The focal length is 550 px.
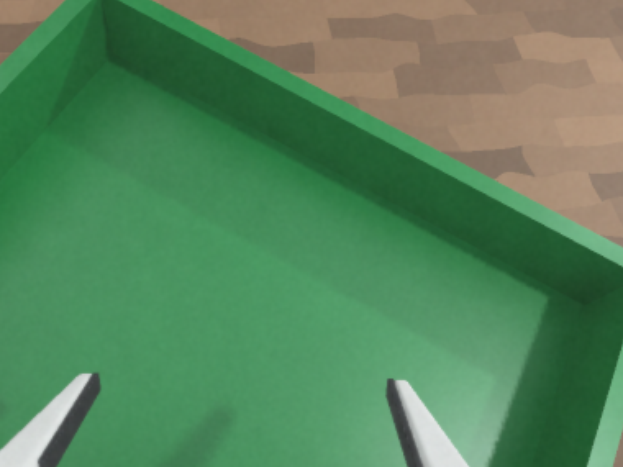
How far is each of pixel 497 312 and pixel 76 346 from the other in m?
0.162

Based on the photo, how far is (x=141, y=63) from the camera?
9.52 inches

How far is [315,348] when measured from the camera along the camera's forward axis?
0.667 feet

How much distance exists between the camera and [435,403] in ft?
0.663

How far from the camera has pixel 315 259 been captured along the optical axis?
0.219m

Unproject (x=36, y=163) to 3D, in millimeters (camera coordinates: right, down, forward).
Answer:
(-109, -27, 216)

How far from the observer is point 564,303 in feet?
0.755

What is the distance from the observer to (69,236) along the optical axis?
0.674 feet

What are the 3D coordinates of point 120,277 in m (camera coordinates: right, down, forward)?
(-0.072, 0.017, 0.202)

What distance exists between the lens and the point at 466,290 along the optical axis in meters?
0.225

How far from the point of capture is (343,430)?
192 mm
